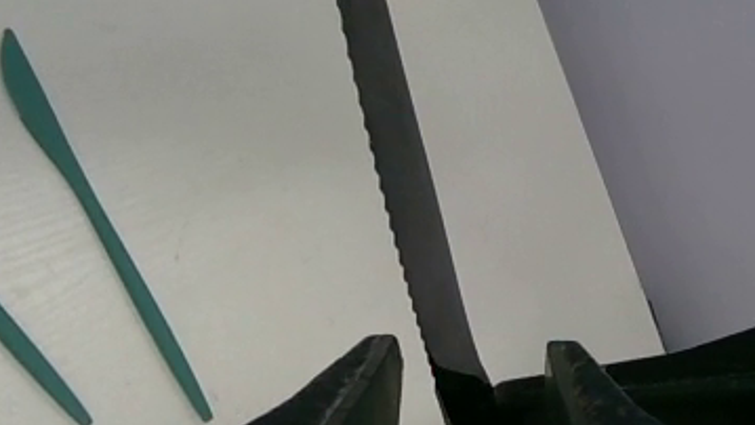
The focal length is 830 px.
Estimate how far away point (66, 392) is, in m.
0.331
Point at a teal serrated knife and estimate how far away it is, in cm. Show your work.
Pixel: (17, 74)
Edge pixels: (0, 43), (197, 415)
Span in the image = √((197 - 0)² + (415 - 43)²) = 421 px
Actual span ≈ 17.9 cm
Distance from the camera = focal length × actual span / span in the image = 830 × 17.9 / 421 = 35.3 cm
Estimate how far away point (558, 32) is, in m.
0.719
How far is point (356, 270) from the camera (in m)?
0.465
